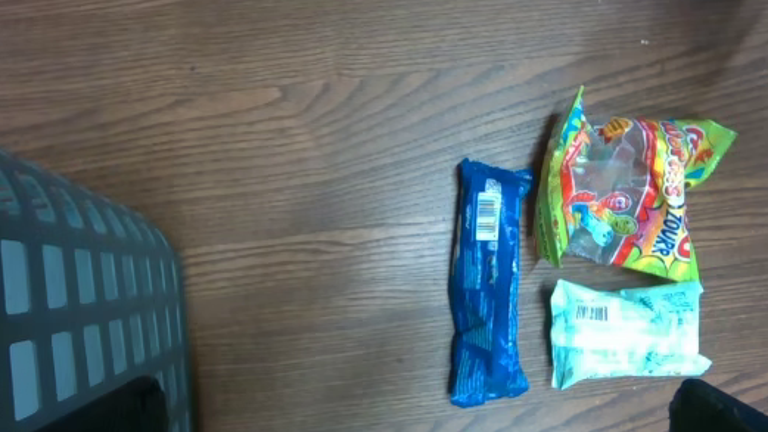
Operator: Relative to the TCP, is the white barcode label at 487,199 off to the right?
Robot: Yes.
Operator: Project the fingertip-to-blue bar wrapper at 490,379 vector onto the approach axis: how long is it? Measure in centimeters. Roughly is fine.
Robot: 20 cm.
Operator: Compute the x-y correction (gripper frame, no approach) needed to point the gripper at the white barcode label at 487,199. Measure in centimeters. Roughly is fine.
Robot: Right by 6 cm / down by 6 cm.
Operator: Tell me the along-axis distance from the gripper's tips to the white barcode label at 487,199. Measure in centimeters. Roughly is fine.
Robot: 27 cm.
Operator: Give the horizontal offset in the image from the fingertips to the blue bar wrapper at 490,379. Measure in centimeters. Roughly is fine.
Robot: Right by 6 cm.
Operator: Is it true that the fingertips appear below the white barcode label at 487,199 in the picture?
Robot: Yes.
